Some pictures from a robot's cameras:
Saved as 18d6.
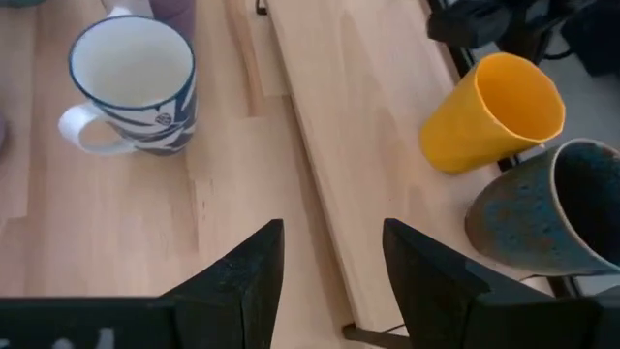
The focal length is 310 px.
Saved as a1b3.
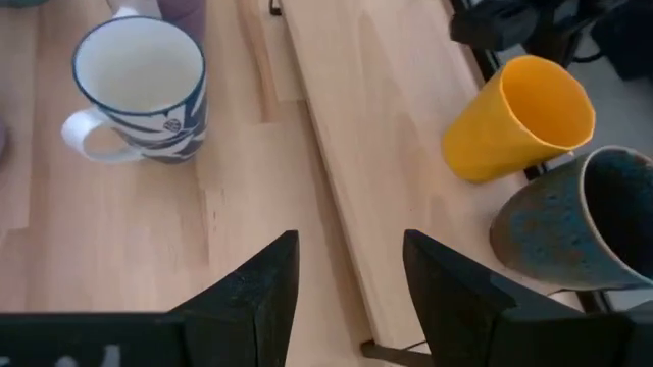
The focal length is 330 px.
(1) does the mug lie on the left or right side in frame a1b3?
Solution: right
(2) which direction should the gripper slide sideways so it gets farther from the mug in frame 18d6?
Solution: left
